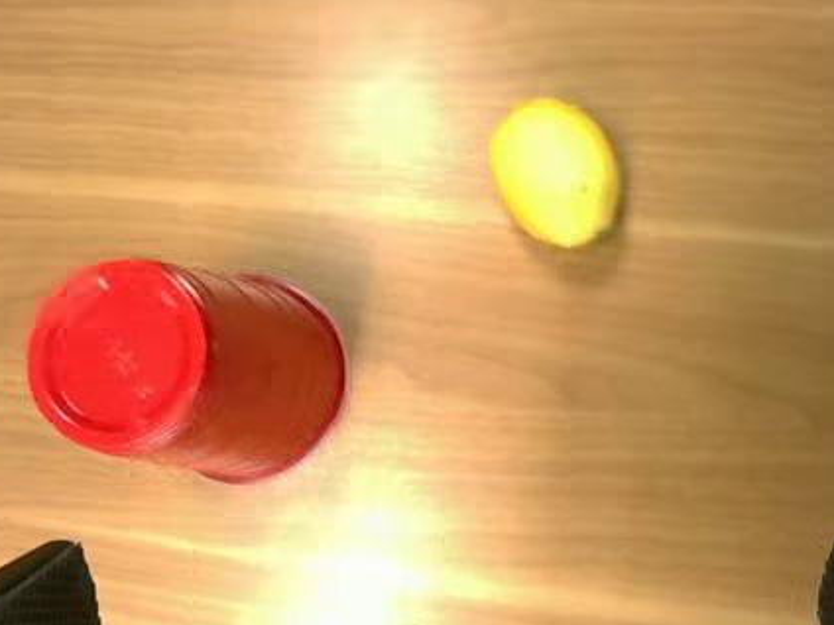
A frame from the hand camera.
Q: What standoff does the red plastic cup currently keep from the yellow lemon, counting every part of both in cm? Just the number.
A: 9.0
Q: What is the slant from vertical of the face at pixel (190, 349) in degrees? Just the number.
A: 87
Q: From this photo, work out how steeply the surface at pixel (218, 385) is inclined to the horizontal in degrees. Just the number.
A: 79
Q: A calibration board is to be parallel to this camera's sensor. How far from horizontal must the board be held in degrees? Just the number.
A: 12
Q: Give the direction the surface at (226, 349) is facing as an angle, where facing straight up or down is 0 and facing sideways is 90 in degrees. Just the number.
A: 80
